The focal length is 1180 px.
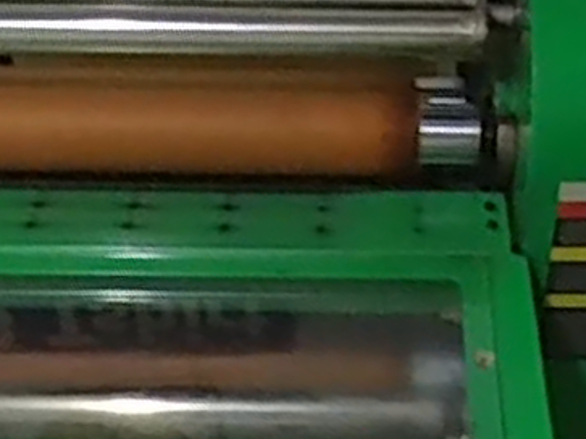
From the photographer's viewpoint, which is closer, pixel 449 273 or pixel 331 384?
pixel 449 273

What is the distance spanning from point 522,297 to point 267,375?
34.4 cm

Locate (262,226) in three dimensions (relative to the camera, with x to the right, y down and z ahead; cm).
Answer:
(-3.1, 0.7, 122.0)

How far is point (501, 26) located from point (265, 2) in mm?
244

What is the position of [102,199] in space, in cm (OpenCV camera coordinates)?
(-19.6, -2.1, 123.8)

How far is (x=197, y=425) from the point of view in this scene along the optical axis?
1.265 meters

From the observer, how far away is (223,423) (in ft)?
4.152

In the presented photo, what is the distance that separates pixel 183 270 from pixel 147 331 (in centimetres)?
13.9

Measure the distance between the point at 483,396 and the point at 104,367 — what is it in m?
0.507

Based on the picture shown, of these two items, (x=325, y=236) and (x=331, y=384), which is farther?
(x=331, y=384)

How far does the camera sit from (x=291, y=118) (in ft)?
4.043

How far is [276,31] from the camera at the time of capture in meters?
1.184

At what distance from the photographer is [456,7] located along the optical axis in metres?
1.203

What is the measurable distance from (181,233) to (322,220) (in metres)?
0.145

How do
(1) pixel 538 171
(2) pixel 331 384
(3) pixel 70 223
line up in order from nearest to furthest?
1. (1) pixel 538 171
2. (3) pixel 70 223
3. (2) pixel 331 384

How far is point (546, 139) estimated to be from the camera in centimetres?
109.7

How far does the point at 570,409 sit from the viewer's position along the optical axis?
1.301 meters

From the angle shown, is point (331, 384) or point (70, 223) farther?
point (331, 384)

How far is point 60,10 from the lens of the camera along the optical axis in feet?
4.064

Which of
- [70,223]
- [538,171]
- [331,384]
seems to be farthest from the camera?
[331,384]

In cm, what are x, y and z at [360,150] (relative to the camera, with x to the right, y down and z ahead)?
(7.2, -7.2, 123.7)

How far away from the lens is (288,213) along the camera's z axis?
123.7 cm

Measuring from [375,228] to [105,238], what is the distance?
10.90 inches
